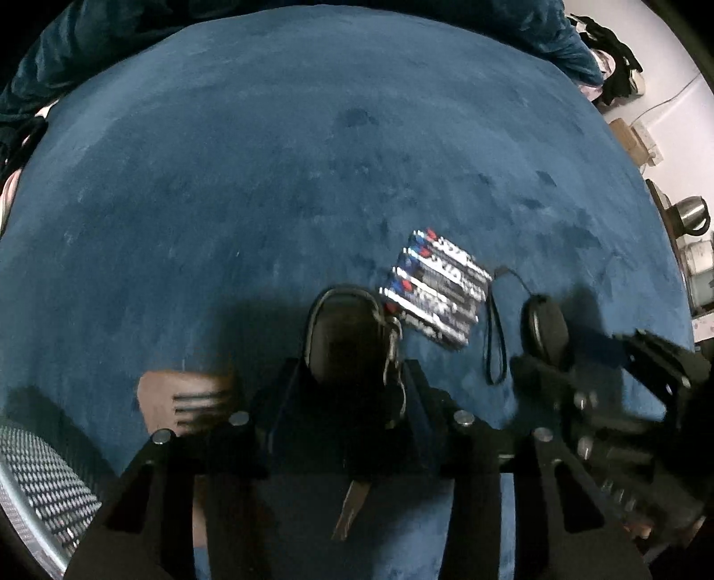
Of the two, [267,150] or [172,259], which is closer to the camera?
[172,259]

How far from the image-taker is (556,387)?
0.319ft

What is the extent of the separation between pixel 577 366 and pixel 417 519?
136 millimetres

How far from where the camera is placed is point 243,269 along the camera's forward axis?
0.403 ft

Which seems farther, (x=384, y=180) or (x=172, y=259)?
(x=384, y=180)

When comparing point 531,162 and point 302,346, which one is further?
point 531,162

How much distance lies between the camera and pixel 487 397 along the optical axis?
0.122 metres

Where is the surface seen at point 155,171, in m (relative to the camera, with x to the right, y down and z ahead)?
(-0.133, -0.083, 0.131)

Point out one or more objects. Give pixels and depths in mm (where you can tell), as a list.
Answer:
- black key fob [346,330]: 119 mm
- kettle [689,213]

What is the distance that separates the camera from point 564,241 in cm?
15.8

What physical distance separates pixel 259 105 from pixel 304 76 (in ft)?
0.179

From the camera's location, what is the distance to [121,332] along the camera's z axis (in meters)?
0.103

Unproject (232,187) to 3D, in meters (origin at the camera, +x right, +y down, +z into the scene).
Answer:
(-0.069, -0.062, 0.134)

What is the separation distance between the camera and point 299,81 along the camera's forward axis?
16.8 cm

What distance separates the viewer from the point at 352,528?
0.314 ft

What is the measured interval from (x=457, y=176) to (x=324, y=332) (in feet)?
0.420

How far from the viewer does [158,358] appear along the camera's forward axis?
0.104 m

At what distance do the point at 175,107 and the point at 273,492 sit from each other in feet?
0.904
